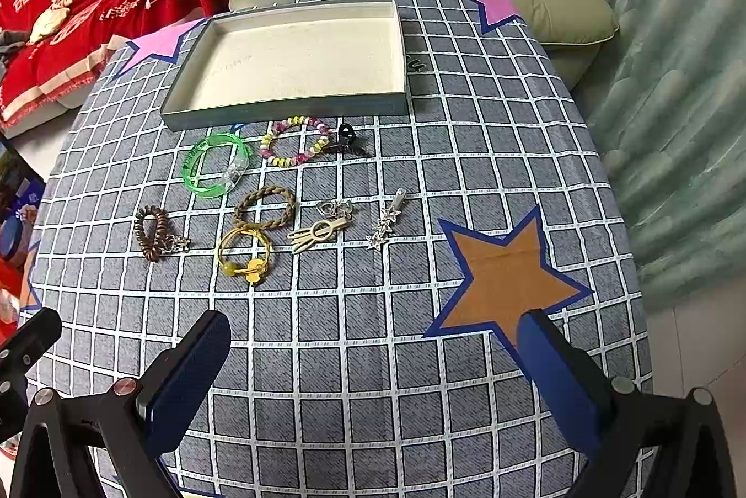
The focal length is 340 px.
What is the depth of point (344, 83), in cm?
40.9
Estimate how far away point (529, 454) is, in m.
0.23
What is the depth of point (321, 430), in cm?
25.2
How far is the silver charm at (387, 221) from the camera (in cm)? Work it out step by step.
Actual span ≈ 6.9 cm
Edge pixels: (372, 249), (405, 189)
Span in the image = √((405 - 372)² + (249 - 189)²) = 68 px
Distance from the camera = focal length × actual span / span in the image = 340 × 6.9 / 68 = 34.5 cm
